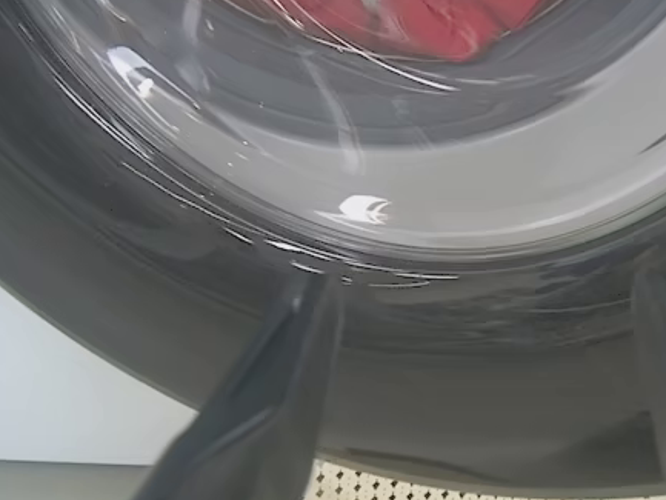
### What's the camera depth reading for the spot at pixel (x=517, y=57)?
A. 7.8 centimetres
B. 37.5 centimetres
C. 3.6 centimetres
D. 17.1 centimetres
B

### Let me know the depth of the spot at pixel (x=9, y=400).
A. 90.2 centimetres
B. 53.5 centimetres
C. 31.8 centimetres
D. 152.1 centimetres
B

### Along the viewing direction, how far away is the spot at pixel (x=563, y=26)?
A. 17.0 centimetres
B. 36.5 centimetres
B

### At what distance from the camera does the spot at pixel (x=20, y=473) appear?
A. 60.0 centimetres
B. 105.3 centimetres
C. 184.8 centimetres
A

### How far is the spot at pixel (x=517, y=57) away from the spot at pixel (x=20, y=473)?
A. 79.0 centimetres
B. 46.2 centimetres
B

